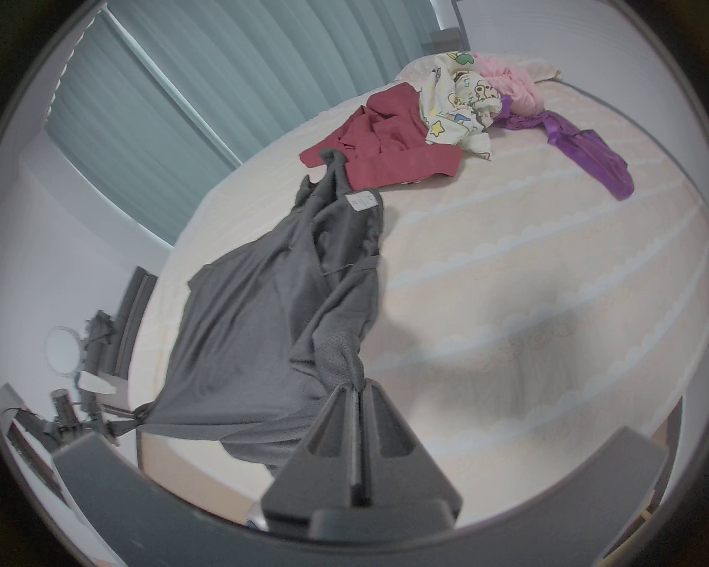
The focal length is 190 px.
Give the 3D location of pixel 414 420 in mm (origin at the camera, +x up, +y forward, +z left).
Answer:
(-107, 128, -48)

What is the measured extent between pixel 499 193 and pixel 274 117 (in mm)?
1572

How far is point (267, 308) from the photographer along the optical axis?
0.777ft

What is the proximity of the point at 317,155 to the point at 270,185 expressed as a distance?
0.667 feet

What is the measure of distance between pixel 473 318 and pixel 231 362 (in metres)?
0.29

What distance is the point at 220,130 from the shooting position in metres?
1.01

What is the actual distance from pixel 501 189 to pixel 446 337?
19.6 centimetres

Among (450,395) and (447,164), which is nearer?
(450,395)

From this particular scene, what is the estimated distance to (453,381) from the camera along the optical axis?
5.12 inches

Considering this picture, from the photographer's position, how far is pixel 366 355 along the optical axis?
170mm

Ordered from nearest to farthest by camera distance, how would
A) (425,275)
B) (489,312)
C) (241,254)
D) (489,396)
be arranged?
1. (489,396)
2. (489,312)
3. (425,275)
4. (241,254)

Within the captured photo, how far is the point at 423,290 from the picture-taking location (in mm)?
175

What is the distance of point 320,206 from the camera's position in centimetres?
26.4

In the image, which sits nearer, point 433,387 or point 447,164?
point 433,387

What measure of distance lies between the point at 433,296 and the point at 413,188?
0.16 meters

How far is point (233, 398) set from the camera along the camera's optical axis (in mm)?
192

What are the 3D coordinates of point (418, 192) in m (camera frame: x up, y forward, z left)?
(0.123, 0.235, -0.087)

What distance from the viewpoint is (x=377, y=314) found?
0.18 meters

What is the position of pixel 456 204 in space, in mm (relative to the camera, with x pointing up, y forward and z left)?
(96, 203, -123)

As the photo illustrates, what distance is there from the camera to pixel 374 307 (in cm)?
18.1

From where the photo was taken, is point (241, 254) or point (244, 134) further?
point (244, 134)

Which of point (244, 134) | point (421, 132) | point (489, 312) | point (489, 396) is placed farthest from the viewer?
point (244, 134)

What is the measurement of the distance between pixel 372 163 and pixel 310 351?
0.24 m
